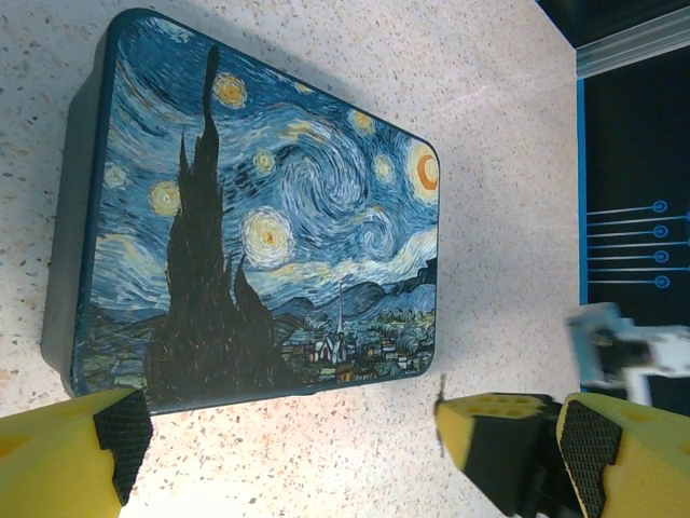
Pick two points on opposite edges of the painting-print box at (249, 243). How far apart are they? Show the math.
Actual size ≈ 12.7 cm
Opposite edges: (231, 402), (271, 68)
Size in pixels = sqrt((271 - 231)^2 + (402 - 68)^2) = 336 px
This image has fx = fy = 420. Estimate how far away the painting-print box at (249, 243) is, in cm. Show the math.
Depth = focal length * actual size / size in pixels = 420 * 12.7 / 336 = 15.9 cm
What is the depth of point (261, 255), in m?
0.158
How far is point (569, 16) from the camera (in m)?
0.611
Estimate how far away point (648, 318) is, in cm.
61.0
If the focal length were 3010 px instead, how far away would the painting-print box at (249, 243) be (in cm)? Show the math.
Depth = focal length * actual size / size in pixels = 3010 * 12.7 / 336 = 113.8 cm
